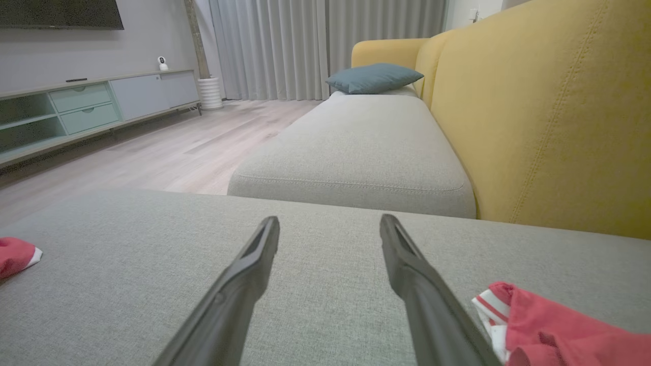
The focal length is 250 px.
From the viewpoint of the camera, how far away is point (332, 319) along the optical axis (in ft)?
0.642

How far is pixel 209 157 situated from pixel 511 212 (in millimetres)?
1693

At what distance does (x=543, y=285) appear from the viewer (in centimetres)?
22.0

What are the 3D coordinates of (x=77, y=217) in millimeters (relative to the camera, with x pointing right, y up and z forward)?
(-378, -22, 367)

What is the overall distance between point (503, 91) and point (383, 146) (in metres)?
0.258

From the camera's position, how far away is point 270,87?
3699mm

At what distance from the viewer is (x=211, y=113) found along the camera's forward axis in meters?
3.069

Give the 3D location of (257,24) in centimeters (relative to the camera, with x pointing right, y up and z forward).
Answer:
(-91.8, 240.2, 331.4)

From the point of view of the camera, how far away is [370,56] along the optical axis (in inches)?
97.47

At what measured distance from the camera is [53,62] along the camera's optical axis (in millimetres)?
1771

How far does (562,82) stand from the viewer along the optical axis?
1.067 ft

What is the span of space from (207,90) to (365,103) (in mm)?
2696

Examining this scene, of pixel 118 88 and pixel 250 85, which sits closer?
pixel 118 88

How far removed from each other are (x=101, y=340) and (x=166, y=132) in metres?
2.623

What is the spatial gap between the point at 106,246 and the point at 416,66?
7.956 ft

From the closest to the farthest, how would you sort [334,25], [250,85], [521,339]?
1. [521,339]
2. [334,25]
3. [250,85]

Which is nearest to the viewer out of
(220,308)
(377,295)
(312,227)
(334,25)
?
(220,308)

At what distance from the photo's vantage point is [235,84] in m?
3.784

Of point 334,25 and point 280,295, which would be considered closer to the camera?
point 280,295

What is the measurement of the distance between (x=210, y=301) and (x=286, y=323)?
14.3 cm

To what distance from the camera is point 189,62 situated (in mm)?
3052

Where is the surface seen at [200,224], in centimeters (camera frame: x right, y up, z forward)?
(-16.5, -2.9, 32.8)

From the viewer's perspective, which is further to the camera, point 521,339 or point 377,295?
point 377,295
